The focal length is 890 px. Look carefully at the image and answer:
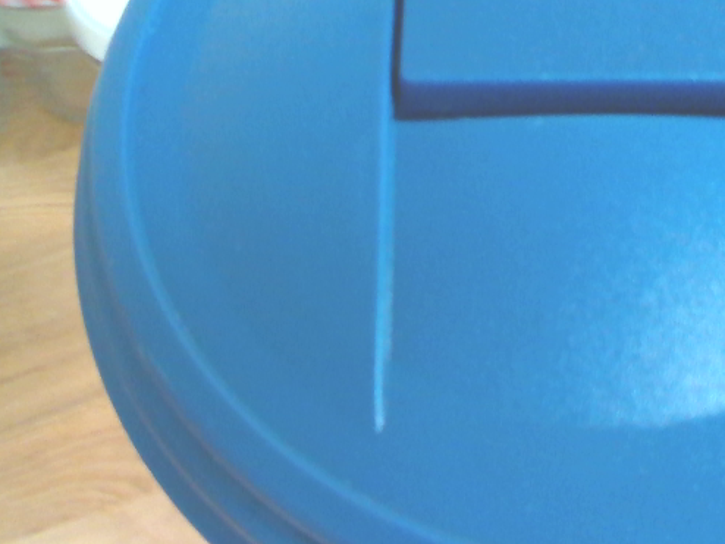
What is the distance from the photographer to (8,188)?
453 millimetres

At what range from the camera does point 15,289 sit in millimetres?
422

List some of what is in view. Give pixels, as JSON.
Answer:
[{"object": "blue lid", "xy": [474, 273]}]

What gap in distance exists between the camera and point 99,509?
36.8 cm

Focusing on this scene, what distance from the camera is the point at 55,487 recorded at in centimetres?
37.3

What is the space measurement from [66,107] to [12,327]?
12.7 cm

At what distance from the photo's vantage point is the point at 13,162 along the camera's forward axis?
46.2 cm

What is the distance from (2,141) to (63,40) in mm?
66

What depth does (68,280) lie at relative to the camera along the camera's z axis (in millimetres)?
425

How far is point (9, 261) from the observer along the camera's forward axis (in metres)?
0.431

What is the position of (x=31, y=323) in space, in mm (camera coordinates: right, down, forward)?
(-155, 24, 413)

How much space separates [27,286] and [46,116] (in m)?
0.107

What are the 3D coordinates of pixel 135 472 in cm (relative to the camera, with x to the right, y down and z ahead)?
(-9.6, 8.6, 37.6)

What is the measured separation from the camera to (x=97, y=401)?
393mm
